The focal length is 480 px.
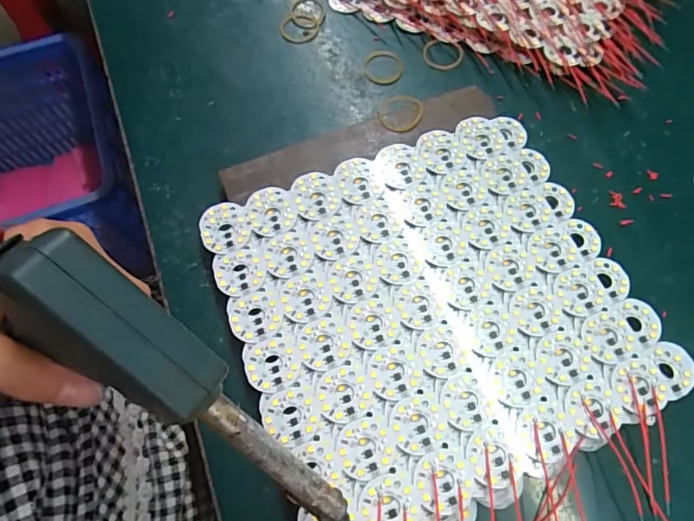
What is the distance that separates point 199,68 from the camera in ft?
1.27

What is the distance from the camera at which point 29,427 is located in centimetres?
25.1

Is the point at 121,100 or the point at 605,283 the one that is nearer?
the point at 605,283

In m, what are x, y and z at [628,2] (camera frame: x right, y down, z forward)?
(0.229, -0.208, 0.378)

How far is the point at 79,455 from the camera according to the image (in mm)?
291

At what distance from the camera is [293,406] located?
26.3 cm

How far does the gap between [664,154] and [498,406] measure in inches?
9.18

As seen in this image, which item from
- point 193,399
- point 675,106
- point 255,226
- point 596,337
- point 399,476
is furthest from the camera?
point 675,106

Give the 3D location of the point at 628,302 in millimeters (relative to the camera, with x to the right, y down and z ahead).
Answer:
(172, 26, 281)

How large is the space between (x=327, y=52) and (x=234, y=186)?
147 mm

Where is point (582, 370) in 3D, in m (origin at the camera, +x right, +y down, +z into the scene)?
(0.135, 0.063, 0.263)

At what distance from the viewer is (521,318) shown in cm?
27.7

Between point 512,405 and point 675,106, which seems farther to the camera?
point 675,106

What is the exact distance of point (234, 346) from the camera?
0.28m

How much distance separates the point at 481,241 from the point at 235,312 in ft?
0.52

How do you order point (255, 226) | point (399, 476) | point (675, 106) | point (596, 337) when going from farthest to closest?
point (675, 106), point (255, 226), point (596, 337), point (399, 476)

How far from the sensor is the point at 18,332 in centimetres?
20.7

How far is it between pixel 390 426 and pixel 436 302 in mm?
77

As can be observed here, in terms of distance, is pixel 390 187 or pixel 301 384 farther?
pixel 390 187

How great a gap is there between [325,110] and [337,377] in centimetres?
20.6

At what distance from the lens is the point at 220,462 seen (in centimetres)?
26.8

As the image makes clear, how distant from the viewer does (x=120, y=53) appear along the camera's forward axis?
0.40 meters

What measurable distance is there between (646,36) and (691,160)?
10.7cm
